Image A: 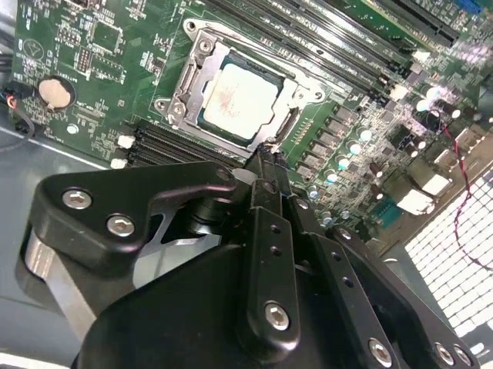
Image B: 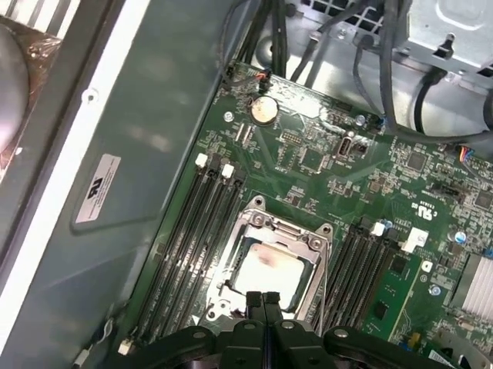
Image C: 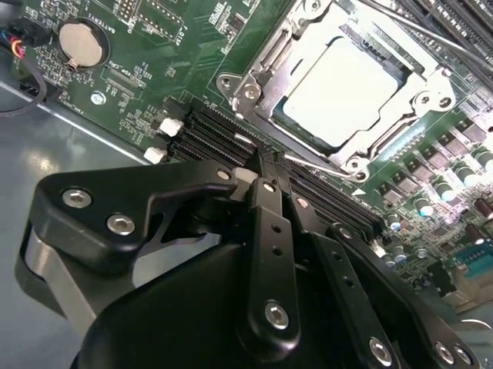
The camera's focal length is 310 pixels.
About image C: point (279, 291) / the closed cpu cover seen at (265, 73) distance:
0.11 meters
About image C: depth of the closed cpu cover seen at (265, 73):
0.14 meters
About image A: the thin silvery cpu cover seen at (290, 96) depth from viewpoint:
0.20 meters
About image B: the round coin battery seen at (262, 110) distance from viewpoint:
0.23 meters
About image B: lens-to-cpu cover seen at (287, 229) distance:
0.23 meters
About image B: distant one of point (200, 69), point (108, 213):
Point (200, 69)
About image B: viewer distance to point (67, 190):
0.09 meters
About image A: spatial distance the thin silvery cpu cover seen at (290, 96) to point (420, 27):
0.09 meters
